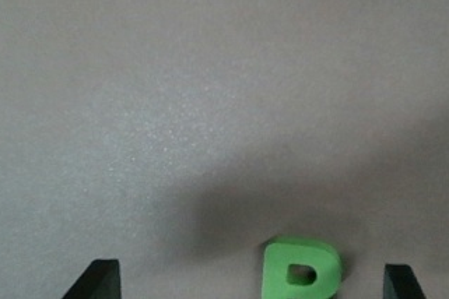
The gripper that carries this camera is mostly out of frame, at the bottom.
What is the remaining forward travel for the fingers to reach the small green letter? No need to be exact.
Close to 2 centimeters.
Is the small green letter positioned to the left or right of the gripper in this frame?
Looks like right.
